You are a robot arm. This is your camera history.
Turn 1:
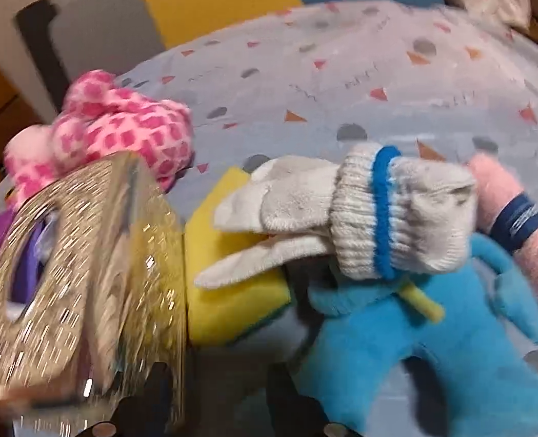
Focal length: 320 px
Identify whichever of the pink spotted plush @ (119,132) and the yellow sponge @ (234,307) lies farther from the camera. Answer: the pink spotted plush
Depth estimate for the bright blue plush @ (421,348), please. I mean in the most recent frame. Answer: 13.0 centimeters
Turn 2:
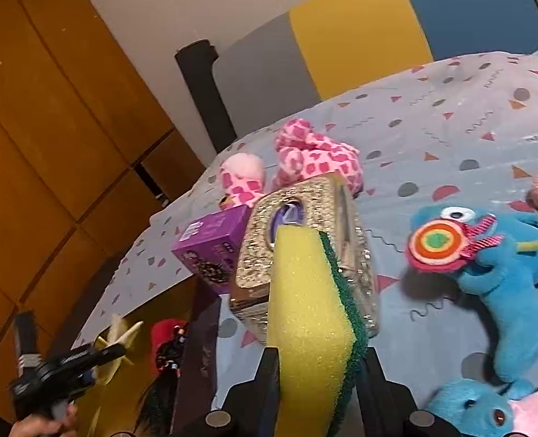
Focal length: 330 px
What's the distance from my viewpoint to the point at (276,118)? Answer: 111.8 centimeters
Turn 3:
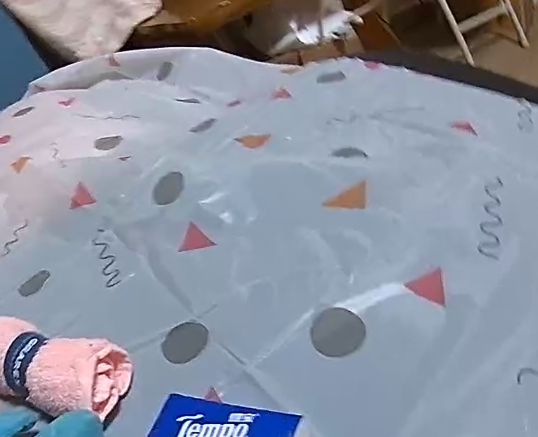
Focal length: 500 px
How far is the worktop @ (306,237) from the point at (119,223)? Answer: 15.5 centimeters
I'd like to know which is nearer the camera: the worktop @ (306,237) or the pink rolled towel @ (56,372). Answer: the pink rolled towel
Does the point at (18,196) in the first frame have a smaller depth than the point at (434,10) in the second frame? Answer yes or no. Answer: yes
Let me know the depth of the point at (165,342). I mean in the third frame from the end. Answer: 14.8 centimeters
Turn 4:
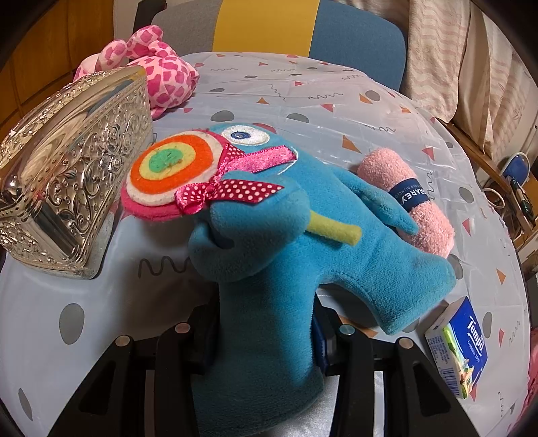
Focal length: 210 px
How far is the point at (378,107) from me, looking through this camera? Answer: 27.6 centimeters
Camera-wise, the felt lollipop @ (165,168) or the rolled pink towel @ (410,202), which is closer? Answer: the felt lollipop
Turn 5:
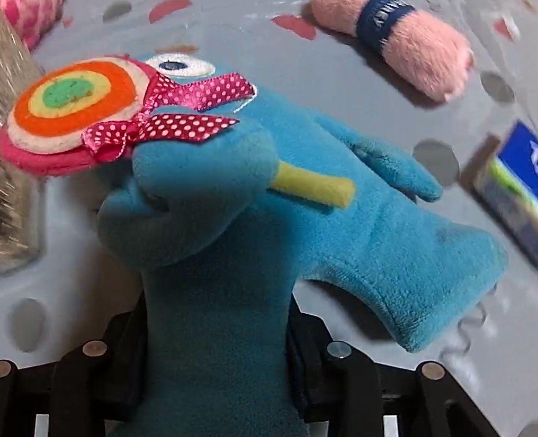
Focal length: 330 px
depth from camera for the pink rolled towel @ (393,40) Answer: 16.4 centimeters
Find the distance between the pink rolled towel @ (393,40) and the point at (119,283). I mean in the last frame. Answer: 20.5 centimeters
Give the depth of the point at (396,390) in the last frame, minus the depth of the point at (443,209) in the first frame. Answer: -2.5 centimeters
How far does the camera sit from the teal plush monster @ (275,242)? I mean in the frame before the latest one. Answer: 7.2 centimeters
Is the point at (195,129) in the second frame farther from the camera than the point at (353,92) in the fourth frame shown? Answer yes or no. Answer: yes
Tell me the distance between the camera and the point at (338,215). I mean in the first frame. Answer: 11.4 centimeters
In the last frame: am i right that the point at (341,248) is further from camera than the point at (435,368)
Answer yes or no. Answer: yes
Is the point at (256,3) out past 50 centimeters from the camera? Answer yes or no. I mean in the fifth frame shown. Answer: no
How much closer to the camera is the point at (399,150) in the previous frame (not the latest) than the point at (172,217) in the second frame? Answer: 66.2 centimeters
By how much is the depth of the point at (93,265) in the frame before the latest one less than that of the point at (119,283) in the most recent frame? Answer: 4.5 centimeters
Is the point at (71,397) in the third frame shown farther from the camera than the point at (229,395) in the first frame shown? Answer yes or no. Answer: yes
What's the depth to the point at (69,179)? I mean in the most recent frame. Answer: 17.2 centimeters
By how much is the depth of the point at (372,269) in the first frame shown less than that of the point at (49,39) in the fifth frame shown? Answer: 10.7 centimeters
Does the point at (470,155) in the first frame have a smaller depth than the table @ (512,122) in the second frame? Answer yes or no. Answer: yes
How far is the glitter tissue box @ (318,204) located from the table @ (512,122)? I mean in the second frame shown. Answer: 36.8 centimeters
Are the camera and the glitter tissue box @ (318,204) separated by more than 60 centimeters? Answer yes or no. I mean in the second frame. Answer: no
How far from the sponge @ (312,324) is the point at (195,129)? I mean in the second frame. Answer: 166.0 centimeters
